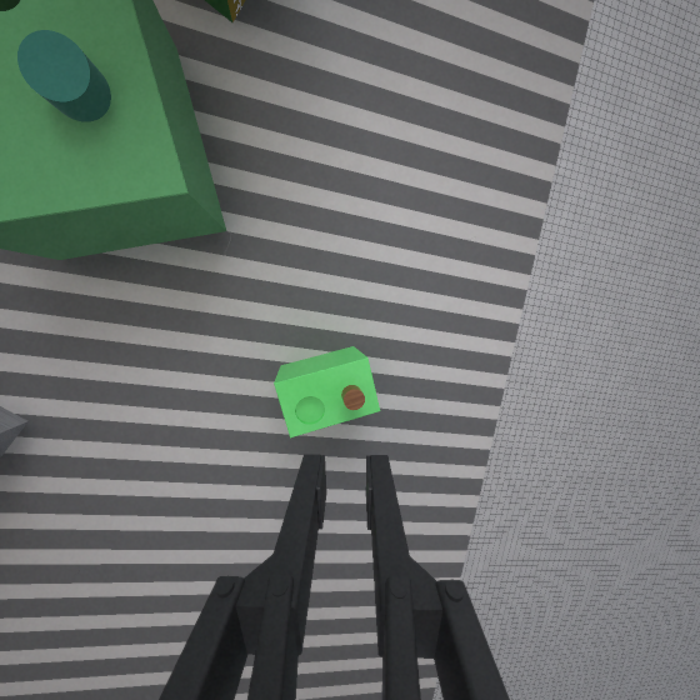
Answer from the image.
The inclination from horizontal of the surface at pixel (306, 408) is 1°.
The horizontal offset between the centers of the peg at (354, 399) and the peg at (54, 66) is 20.5 cm.
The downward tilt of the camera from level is 77°.
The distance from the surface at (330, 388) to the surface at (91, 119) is 18.1 cm.
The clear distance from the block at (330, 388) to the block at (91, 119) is 11.2 cm.
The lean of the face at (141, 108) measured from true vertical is 90°.
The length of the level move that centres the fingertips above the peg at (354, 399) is 2.3 cm.
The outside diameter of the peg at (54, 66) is 2.6 cm.
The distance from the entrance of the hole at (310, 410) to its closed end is 0.4 cm.
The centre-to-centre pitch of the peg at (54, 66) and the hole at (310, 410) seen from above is 19.6 cm.
